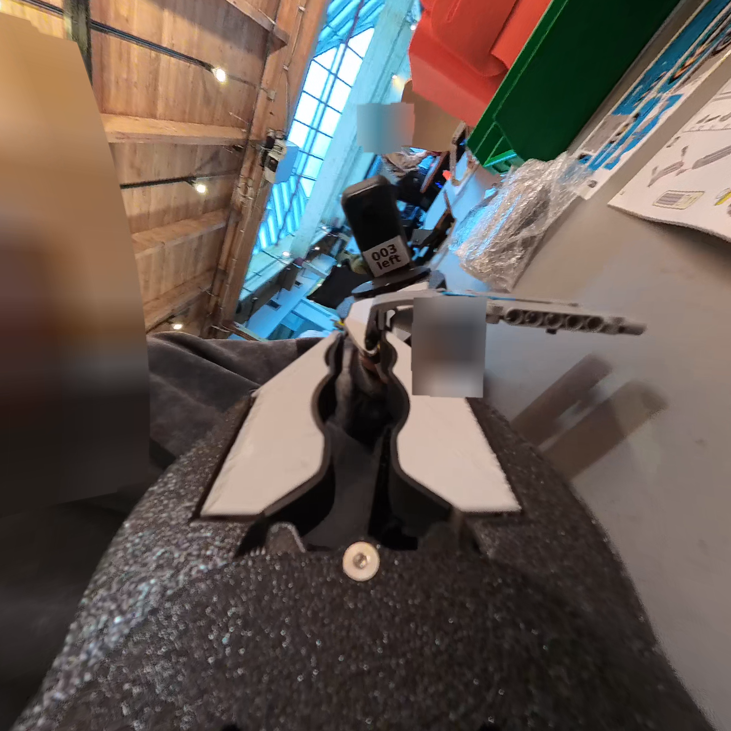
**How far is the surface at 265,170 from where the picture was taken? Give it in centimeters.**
Around 439.9 cm.

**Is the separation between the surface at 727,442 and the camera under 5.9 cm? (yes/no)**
No

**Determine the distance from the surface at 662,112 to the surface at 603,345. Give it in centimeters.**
23.0 cm or so.

